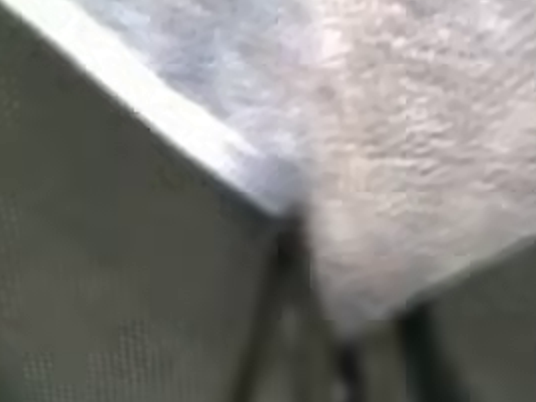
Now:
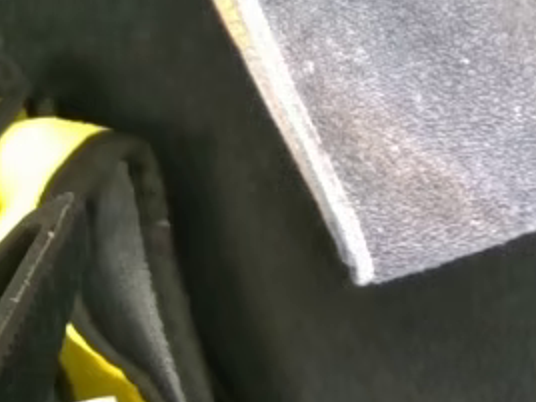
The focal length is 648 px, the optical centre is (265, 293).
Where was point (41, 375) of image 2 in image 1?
on the gripper
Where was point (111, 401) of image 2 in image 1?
out of view
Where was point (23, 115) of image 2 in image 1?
out of view
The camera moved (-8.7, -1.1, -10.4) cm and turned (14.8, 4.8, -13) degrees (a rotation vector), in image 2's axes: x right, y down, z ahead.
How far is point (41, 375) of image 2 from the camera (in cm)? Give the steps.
In image 1: it moves with the camera, so can't triangulate
Depth by eye ≈ 9.8 cm
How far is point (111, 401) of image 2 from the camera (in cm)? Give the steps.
In image 1: out of view, so can't triangulate
Depth by eye ≈ 17.9 cm
